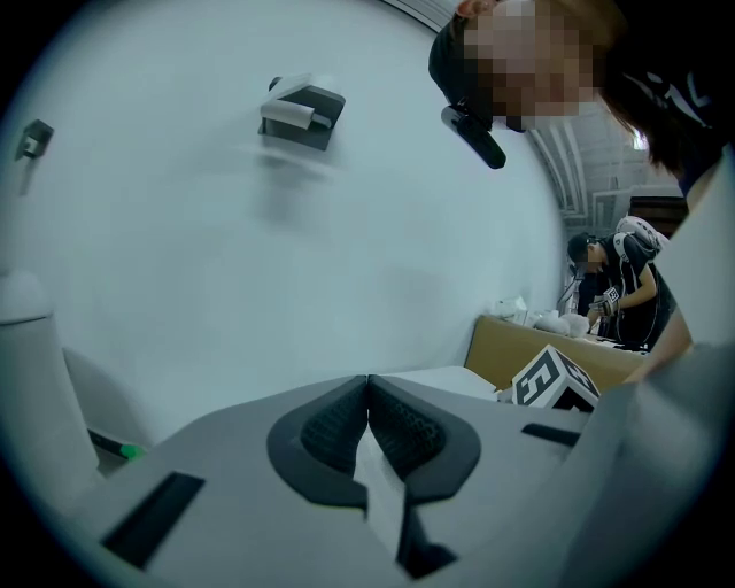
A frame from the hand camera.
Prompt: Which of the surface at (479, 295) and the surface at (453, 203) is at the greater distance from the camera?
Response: surface at (479, 295)

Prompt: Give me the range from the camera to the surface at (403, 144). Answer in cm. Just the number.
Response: 43

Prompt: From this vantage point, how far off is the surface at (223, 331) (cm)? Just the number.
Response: 32

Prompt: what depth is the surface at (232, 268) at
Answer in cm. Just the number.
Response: 32

